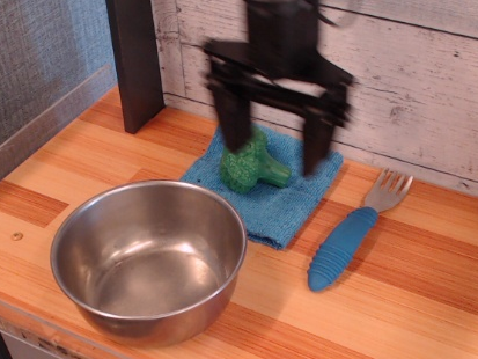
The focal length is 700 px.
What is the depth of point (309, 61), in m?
0.42
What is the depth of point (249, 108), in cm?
46.7
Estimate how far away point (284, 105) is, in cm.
43.1
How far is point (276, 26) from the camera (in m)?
0.39
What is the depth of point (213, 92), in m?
0.44
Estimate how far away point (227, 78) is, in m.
0.44
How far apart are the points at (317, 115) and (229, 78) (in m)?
0.07
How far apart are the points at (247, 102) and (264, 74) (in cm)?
5.0
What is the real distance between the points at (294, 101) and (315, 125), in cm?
2.3
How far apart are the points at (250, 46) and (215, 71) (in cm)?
4.4
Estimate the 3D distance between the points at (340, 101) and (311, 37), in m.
0.04
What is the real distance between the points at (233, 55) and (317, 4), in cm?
5.9
